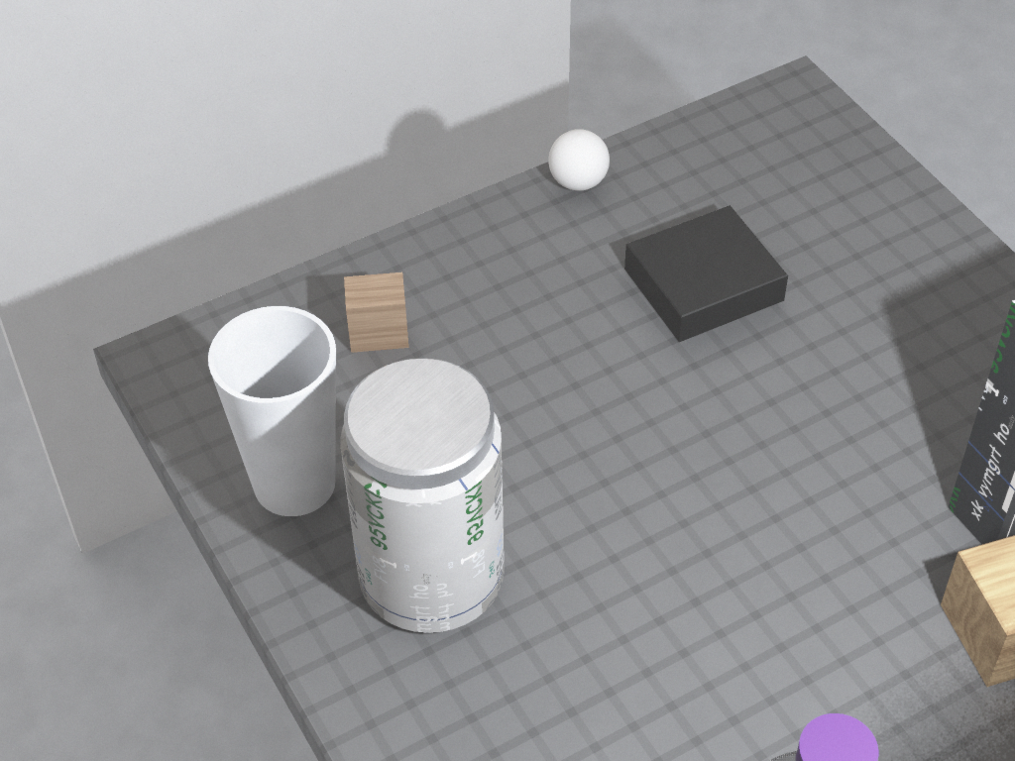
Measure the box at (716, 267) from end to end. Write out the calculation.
Physical size ≈ 8.0 cm
Opposite edges: (645, 296), (765, 248)
Size in the image = √((765 − 645)² + (296 − 248)²) = 129 px
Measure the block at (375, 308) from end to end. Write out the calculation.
Physical size ≈ 4.7 cm
Opposite edges: (373, 274), (379, 349)
Size in the image = √((379 − 373)² + (349 − 274)²) = 75 px
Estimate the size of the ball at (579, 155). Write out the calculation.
Physical size ≈ 3.9 cm
Opposite edges: (579, 129), (579, 190)
Size in the image = 190 − 129 = 61 px
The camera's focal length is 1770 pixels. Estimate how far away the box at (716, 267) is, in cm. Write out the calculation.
Depth = focal length × physical size ÷ size in the image = 1770 × 8.0 ÷ 129 = 109.8 cm
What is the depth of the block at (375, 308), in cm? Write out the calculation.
Depth = focal length × physical size ÷ size in the image = 1770 × 4.7 ÷ 75 = 110.9 cm
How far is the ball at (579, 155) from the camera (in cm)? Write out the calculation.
Depth = focal length × physical size ÷ size in the image = 1770 × 3.9 ÷ 61 = 113.2 cm
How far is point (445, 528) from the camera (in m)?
0.875
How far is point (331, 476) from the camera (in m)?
0.998
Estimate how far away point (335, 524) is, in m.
0.999
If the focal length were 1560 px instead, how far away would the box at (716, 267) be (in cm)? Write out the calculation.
Depth = focal length × physical size ÷ size in the image = 1560 × 8.0 ÷ 129 = 96.7 cm
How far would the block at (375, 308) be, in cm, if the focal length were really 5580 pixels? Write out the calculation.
Depth = focal length × physical size ÷ size in the image = 5580 × 4.7 ÷ 75 = 349.7 cm
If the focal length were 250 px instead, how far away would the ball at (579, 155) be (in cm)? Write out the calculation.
Depth = focal length × physical size ÷ size in the image = 250 × 3.9 ÷ 61 = 16.0 cm
